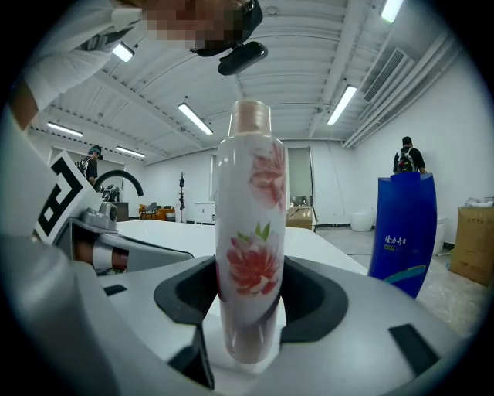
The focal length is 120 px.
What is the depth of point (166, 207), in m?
4.303
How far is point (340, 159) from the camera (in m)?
3.068
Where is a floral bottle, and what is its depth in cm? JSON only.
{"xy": [248, 256], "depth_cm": 6.3}
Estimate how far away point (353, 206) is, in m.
2.888
